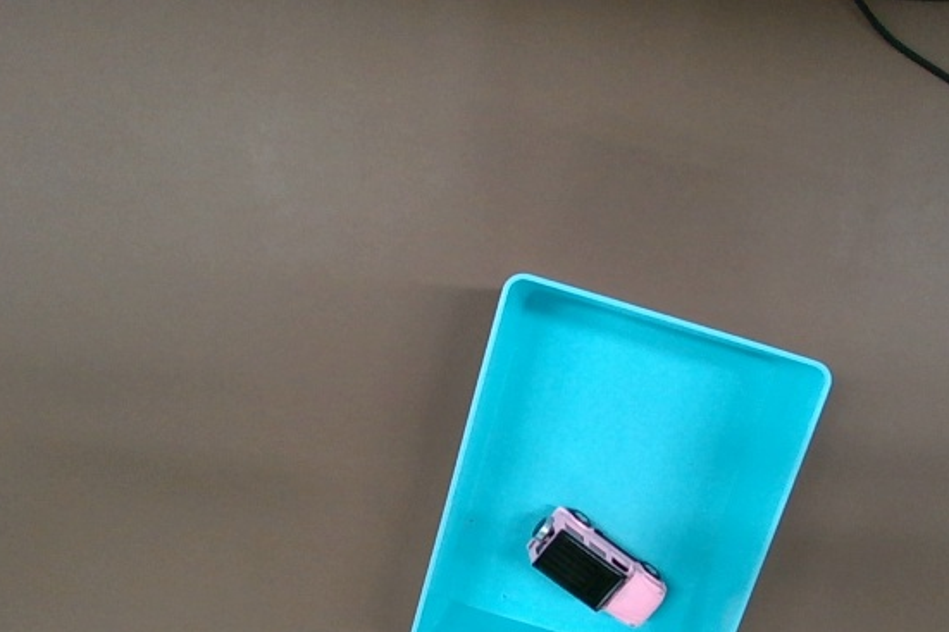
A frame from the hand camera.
### Imagine sliding the toy car at column 570, row 550 to where the turquoise bin at column 651, row 421 is: how far left/right, up/down and forward/back does it go, by the camera's axes?
A: 7.0 cm right, 10.5 cm up and 2.5 cm forward B: 7.0 cm left, 10.5 cm up and 2.5 cm forward C: 7.0 cm left, 10.5 cm down and 2.5 cm forward D: 7.0 cm right, 10.5 cm down and 2.5 cm forward
A

### Does the toy car have a width above 8.6 cm?
A: No B: Yes
A

